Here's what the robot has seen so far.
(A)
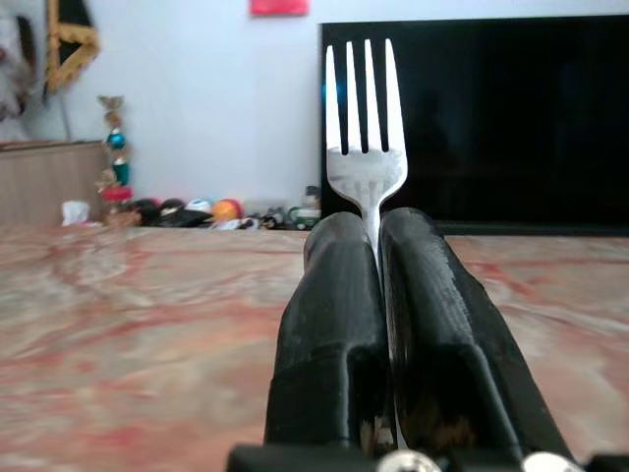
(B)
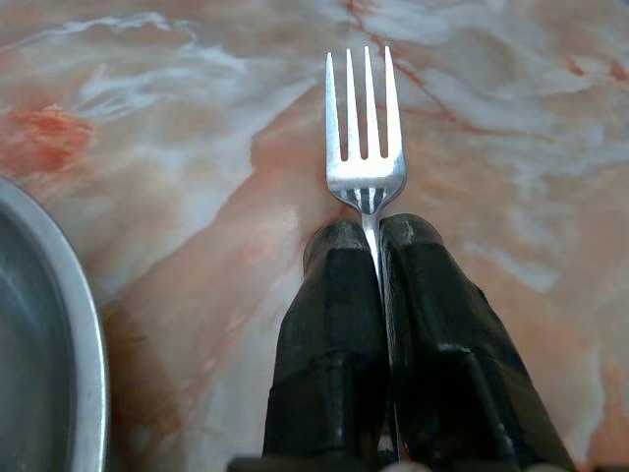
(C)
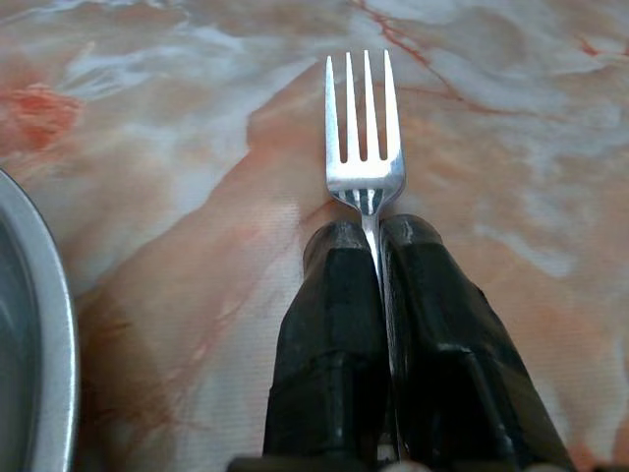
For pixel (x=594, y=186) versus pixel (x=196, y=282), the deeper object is pixel (x=594, y=186).
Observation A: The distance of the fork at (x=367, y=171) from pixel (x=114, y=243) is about 0.84 meters.
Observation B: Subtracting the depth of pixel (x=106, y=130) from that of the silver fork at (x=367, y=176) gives -0.04 meters.
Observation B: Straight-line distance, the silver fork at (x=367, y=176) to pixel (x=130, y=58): 0.15 meters.
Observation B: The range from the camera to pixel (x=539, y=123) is 0.19 meters.
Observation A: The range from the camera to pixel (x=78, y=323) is 0.48 meters.
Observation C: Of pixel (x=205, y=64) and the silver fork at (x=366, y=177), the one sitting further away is pixel (x=205, y=64).
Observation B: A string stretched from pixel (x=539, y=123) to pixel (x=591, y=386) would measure 0.12 meters.
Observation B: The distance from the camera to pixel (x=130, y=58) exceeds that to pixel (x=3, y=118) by 0.03 meters.
